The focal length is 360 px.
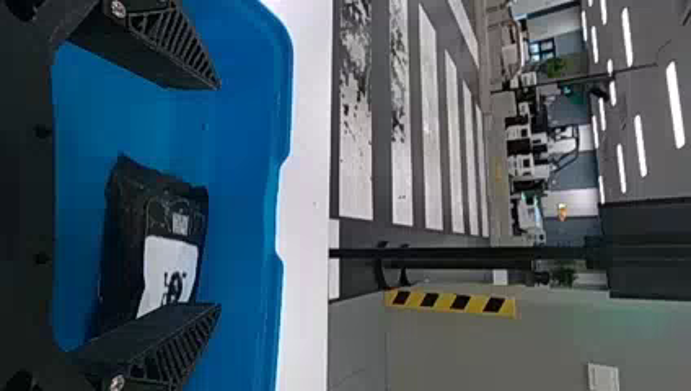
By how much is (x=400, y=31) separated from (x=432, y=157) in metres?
1.18

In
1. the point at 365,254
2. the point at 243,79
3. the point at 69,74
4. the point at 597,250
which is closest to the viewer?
the point at 69,74

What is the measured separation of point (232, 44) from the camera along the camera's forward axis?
0.986 feet

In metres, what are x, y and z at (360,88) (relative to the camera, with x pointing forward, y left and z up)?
(2.248, -0.067, 0.670)

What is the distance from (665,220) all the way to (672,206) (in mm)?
64

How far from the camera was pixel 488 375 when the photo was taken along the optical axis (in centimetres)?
194.5

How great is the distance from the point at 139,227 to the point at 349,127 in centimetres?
190.9

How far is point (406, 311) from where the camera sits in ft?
7.25

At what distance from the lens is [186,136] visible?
0.30 metres

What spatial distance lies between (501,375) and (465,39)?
4.73 m

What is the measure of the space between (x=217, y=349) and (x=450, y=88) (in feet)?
14.47

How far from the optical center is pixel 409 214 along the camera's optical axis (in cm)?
281.6

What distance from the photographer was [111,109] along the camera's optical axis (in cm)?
24.8

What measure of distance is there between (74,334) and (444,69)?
4326mm

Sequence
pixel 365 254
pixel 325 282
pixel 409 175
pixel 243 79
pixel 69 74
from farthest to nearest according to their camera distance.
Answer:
pixel 409 175, pixel 365 254, pixel 325 282, pixel 243 79, pixel 69 74

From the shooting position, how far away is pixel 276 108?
0.986 feet

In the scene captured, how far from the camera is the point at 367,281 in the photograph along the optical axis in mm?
2132

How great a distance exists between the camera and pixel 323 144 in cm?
48.2

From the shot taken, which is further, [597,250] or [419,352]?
[419,352]

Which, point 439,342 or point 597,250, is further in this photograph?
point 439,342

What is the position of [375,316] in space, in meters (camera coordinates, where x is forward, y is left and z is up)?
(2.184, -0.156, -0.760)

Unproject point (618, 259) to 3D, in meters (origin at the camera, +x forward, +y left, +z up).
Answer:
(1.146, -0.876, -0.215)

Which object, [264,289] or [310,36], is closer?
[264,289]
